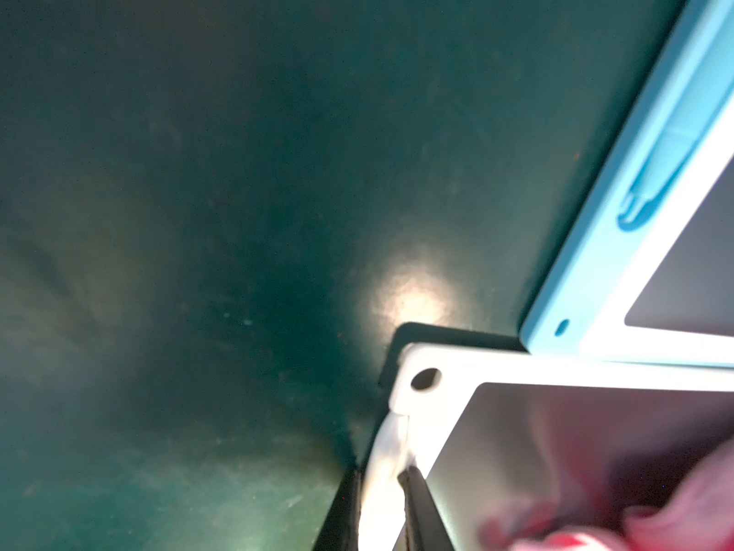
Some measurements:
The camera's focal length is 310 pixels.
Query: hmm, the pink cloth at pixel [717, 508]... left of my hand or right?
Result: right
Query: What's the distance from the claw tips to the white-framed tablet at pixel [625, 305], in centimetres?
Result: 7.8 centimetres
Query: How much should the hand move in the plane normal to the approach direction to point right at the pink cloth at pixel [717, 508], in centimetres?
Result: 15.4 centimetres right / 6.6 centimetres down
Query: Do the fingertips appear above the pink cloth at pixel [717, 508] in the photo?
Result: yes
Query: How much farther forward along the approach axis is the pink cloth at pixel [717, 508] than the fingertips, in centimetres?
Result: 1.9 centimetres
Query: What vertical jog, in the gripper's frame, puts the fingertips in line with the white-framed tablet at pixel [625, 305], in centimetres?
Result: 4.6 centimetres up
